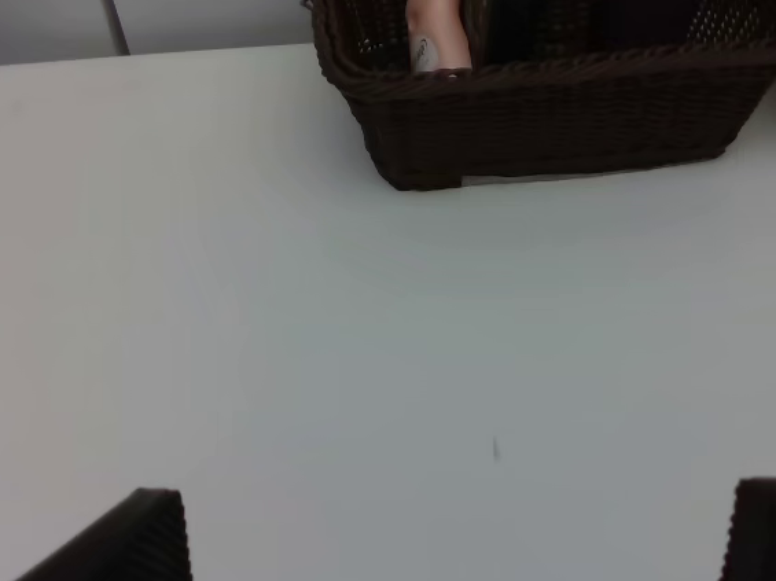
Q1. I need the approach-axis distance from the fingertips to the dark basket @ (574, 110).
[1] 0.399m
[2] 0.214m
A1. 1

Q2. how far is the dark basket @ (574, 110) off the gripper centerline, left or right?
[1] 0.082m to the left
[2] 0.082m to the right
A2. 2

